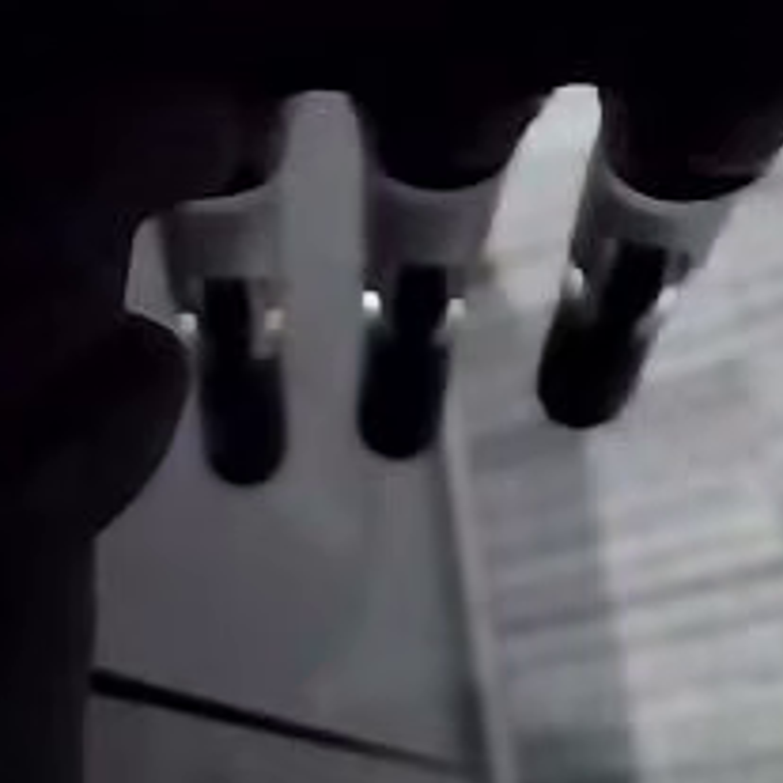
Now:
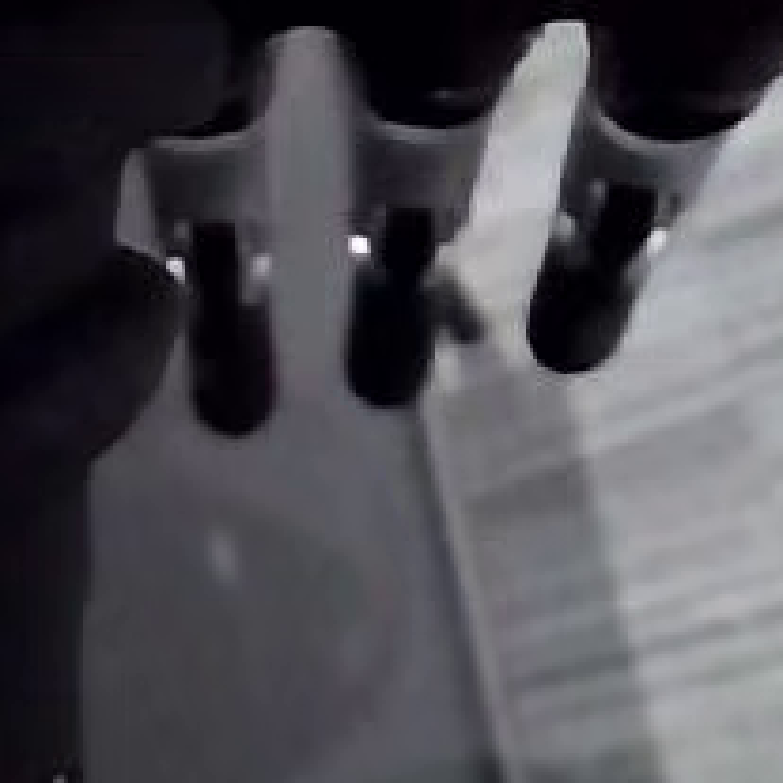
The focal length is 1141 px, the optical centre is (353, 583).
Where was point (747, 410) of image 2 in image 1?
[747, 368]
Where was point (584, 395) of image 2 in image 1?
hidden
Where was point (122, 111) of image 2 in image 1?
on the gripper
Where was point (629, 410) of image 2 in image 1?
hidden
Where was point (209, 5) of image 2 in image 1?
on the gripper
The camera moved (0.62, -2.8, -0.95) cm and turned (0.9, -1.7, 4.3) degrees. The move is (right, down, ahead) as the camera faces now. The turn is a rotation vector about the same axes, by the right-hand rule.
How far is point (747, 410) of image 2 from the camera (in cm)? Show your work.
In image 1: (747, 368)
Lens distortion: small
Corrected for the turn = (747, 368) rotated by (-0.9, 1.7, -4.3) degrees = (767, 354)
Disparity in y = 354 - 410 = -56 px
Pixels from centre = 354 - 583 = -229 px
Depth = (focal length · move down - pixels from centre · move ahead) / disparity = (1141 · (-2.8) - (-229) · (-0.95)) / (-56) = (-3194.8 - 217.55) / (-56) = -3412.35 / (-56) = 60.9 cm
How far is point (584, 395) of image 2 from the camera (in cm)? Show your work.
In image 1: hidden, so can't triangulate
Estimated depth ≈ 65.1 cm
